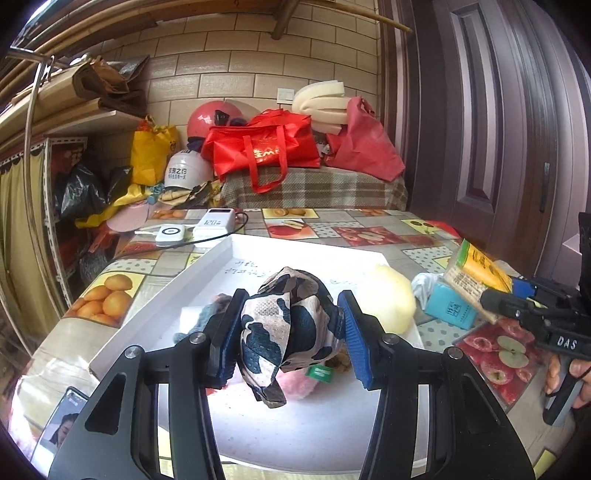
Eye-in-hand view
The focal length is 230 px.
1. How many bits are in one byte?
Eight
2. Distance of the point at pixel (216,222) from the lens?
approximately 43.4 cm
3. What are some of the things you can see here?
White tray, bunched cloth, red bags, helmets, yellow packet, wooden door
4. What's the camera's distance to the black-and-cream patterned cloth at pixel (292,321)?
approximately 9.2 cm
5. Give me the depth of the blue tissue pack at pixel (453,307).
approximately 23.0 cm
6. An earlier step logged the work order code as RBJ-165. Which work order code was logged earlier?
RBJ-165
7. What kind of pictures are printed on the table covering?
Fruit and other food
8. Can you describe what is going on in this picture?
A black gripper with blue-lined fingers holds a bunched patterned cloth over a white tray on a table, while another black gripper is held at the right.
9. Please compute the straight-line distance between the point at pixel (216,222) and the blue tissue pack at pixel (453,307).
approximately 42.8 cm
